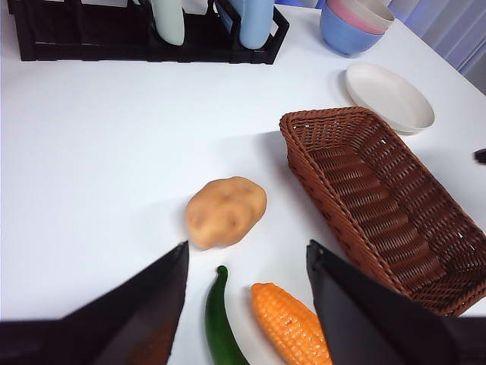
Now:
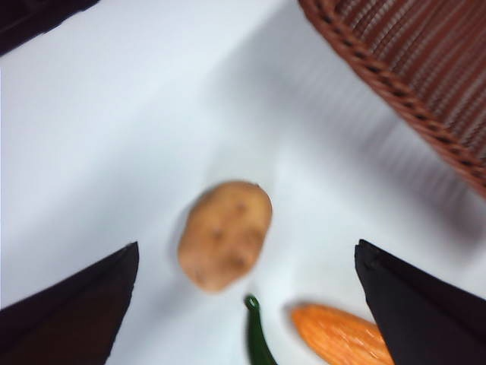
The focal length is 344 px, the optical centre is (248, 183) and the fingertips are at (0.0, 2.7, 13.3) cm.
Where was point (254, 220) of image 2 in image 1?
[253, 200]
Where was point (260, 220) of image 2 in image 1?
[258, 203]
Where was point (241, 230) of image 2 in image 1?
[243, 202]
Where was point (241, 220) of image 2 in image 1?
[244, 197]
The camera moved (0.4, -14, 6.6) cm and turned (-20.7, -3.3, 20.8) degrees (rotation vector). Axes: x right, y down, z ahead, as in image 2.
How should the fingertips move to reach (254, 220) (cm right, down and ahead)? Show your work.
In image 1: (253, 200)
Lens distortion: small
Without the rotation = (253, 200) rotated by (20.7, 3.3, -20.8) degrees = (256, 68)
Shift in y = 68 - 220 = -152 px
Pixels from centre = 68 - 183 = -115 px
Depth = (focal length * move down - pixels from centre * move ahead) / shift = (344 * (-14) - (-115) * 6.6) / (-152) = (-4816 - (-759)) / (-152) = -4057 / (-152) = 26.7 cm
Right of the camera = (x - centre x) * depth / focal length = (254 - 248) * 26.7 / 344 = 0.5 cm
Down from the camera = (y - centre y) * depth / focal length = (220 - 183) * 26.7 / 344 = 2.9 cm
From the fingertips = (right, down, depth) - fingertips = (0.5, 2.9, 26.7) - (0.0, 2.7, 13.3) = (0.5, 0.2, 13.4) cm
Would the fingertips close on that exact spot? no
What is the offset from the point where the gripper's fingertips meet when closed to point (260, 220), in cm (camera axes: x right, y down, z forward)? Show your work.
In image 1: (258, 203)
Lens distortion: small
Without the rotation = (258, 203) rotated by (20.7, 3.3, -20.8) degrees = (262, 69)
Shift in y = 69 - 220 = -151 px
Pixels from centre = 69 - 183 = -114 px
Depth = (focal length * move down - pixels from centre * move ahead) / shift = (344 * (-14) - (-114) * 6.6) / (-151) = (-4816 - (-752.4)) / (-151) = -4063.6 / (-151) = 26.9 cm
Right of the camera = (x - centre x) * depth / focal length = (260 - 248) * 26.9 / 344 = 0.9 cm
Down from the camera = (y - centre y) * depth / focal length = (220 - 183) * 26.9 / 344 = 2.9 cm
From the fingertips = (right, down, depth) - fingertips = (0.9, 2.9, 26.9) - (0.0, 2.7, 13.3) = (0.9, 0.2, 13.6) cm
Would the fingertips close on that exact spot? no
